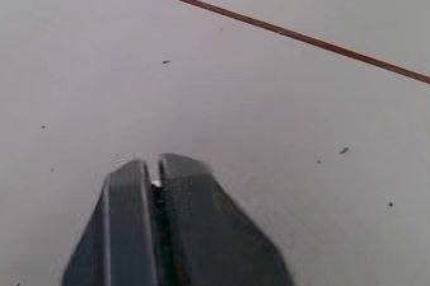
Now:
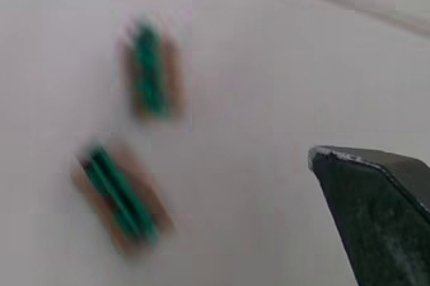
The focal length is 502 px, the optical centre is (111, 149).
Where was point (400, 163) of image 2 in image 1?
on the gripper
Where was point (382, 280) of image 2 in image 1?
on the gripper
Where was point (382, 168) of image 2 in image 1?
on the gripper
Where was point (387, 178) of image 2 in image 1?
on the gripper
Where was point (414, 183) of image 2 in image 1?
on the gripper
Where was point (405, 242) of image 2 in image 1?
on the gripper
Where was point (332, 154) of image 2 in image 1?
on the gripper
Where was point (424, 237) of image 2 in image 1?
on the gripper
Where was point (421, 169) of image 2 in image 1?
on the gripper
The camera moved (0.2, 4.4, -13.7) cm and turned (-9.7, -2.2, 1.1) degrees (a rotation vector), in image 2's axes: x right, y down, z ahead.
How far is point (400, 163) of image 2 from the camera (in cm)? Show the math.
In image 1: it moves with the camera, so can't triangulate
Estimated depth ≈ 7.9 cm
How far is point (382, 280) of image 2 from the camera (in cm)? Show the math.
In image 1: it moves with the camera, so can't triangulate
Estimated depth ≈ 7.9 cm
